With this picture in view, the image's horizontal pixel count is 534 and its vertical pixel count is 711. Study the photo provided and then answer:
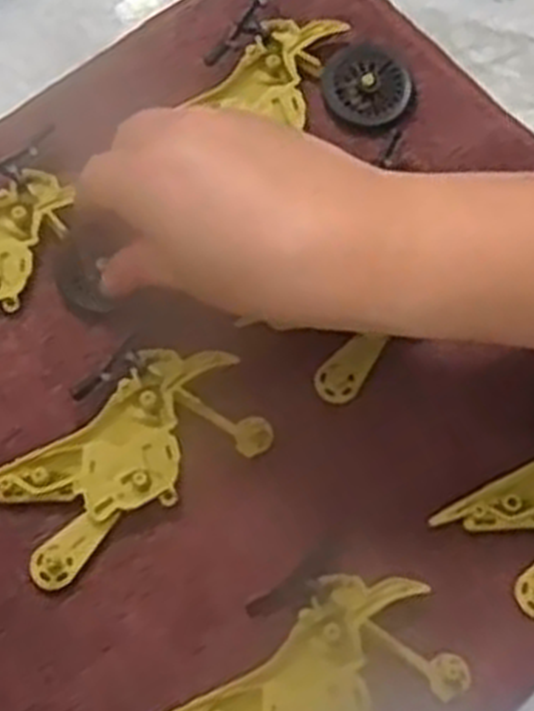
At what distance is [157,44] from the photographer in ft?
1.540

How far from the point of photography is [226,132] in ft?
1.182

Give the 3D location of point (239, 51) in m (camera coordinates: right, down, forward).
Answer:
(-0.012, -0.128, 0.459)

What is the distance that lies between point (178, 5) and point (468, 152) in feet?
0.468

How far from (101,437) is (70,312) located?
54mm

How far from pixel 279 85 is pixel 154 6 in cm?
7.5

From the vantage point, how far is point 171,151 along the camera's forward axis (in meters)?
0.357

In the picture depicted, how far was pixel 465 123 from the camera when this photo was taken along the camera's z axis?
459 millimetres

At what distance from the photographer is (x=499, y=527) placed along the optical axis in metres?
0.401

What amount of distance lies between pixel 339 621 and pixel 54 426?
0.410 ft

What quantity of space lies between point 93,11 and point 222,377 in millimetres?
184

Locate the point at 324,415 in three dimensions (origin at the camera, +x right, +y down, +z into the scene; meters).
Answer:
(0.021, 0.022, 0.419)

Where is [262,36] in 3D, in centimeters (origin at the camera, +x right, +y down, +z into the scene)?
(-0.2, -13.5, 46.0)

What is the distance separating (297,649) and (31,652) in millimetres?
92

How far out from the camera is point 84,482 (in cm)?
40.3

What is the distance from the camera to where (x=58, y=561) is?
1.307ft

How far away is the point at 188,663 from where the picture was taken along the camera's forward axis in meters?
0.395

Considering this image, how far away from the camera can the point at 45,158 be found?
44.1cm
